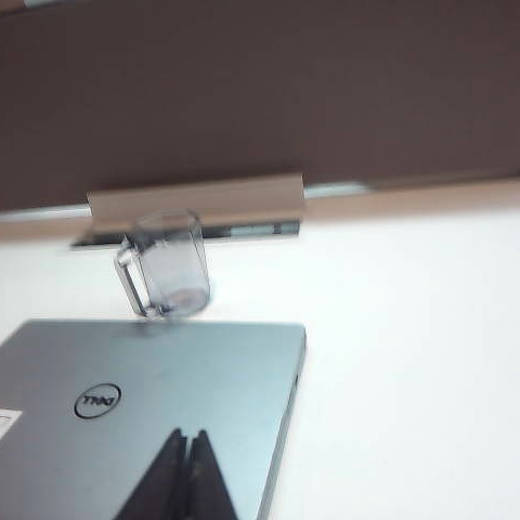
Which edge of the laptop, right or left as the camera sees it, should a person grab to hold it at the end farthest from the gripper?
left
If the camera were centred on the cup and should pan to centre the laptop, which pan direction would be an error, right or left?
right
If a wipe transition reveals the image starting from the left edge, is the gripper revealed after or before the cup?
after
